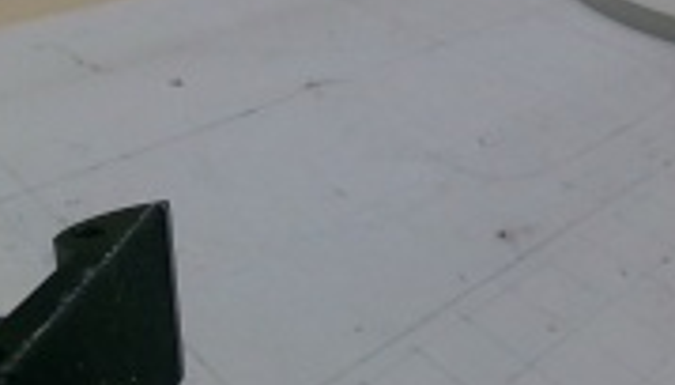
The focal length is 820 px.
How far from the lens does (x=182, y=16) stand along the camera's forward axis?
396 millimetres

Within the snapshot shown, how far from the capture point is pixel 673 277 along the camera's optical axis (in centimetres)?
24.9

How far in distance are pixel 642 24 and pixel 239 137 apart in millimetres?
227

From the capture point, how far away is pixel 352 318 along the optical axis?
0.754ft

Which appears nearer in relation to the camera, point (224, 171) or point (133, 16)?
point (224, 171)

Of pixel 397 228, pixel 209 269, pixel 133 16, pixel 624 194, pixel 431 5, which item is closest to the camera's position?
pixel 209 269

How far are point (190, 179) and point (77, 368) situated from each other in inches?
8.33

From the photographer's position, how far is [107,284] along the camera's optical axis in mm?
84

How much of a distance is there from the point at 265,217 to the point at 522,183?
92mm

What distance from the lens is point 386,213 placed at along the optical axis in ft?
0.893

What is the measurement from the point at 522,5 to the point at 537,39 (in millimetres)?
43

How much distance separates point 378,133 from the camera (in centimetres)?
31.3

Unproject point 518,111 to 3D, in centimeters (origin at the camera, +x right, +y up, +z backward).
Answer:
(7.5, 3.3, -33.3)

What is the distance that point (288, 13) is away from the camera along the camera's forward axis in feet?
1.338

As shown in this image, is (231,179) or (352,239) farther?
(231,179)

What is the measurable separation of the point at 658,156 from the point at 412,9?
6.29 inches

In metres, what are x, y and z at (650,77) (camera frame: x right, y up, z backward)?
(0.143, 0.053, -0.365)

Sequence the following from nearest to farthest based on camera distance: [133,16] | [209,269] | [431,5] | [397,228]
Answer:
1. [209,269]
2. [397,228]
3. [133,16]
4. [431,5]

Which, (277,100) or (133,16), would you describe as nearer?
(277,100)

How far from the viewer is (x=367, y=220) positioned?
0.268m

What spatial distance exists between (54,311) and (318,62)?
296 mm

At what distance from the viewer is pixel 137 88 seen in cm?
33.6

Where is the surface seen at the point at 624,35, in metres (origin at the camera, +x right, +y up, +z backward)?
(0.145, 0.079, -0.404)
